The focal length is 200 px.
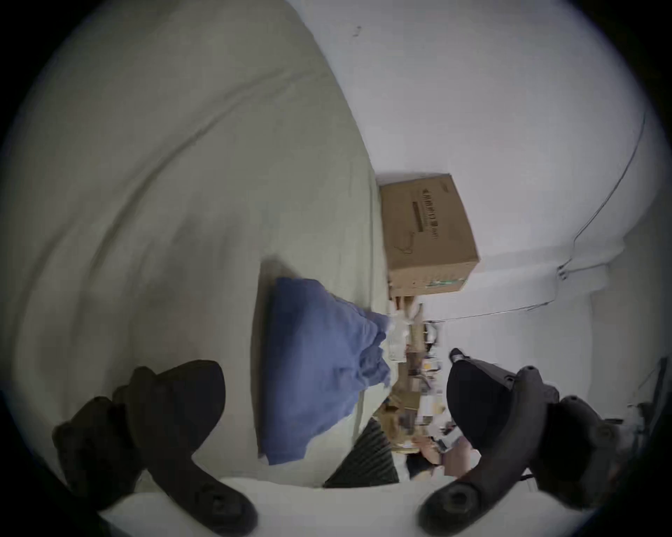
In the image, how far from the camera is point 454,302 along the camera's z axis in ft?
8.858

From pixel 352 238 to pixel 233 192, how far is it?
294mm

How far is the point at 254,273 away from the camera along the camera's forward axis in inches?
5.03

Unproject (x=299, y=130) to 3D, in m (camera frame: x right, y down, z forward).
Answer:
(-0.049, -0.181, 0.216)

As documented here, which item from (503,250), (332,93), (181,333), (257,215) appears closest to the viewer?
(181,333)

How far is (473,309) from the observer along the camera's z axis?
256.5 cm

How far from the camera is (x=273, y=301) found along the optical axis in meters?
0.145

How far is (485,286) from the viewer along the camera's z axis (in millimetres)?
2538

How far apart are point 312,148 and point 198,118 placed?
7.60 inches

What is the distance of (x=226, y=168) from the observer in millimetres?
108

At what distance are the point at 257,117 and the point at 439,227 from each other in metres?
1.028

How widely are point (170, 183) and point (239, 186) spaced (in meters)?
0.053

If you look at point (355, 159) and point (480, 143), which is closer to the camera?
point (355, 159)

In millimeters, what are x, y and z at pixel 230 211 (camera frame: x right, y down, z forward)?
(-67, -37, 112)

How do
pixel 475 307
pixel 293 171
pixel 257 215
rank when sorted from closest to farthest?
1. pixel 257 215
2. pixel 293 171
3. pixel 475 307

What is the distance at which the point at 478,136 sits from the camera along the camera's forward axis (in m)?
0.738

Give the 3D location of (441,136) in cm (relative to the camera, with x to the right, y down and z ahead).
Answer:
(55.6, -70.5, 80.5)

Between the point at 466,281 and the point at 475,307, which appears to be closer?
the point at 466,281

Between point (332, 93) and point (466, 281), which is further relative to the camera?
point (466, 281)

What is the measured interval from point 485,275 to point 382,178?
2294mm

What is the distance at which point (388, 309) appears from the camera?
2.771 feet

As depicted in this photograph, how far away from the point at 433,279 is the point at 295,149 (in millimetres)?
1055

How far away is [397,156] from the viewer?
3.201 feet
